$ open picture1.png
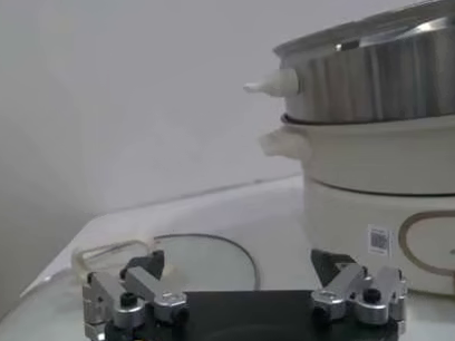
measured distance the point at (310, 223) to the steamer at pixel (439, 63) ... 202 mm.
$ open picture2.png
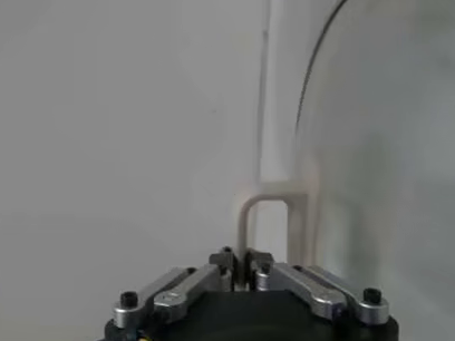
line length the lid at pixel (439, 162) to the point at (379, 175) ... 52 mm.
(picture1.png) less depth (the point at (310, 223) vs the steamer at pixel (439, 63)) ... The steamer at pixel (439, 63).
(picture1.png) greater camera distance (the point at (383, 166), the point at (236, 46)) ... The point at (236, 46).
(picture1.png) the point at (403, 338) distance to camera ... 263 mm.
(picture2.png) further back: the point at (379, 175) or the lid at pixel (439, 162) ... The point at (379, 175).
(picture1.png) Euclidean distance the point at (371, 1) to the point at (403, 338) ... 561 mm.
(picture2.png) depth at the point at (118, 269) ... 546 mm.
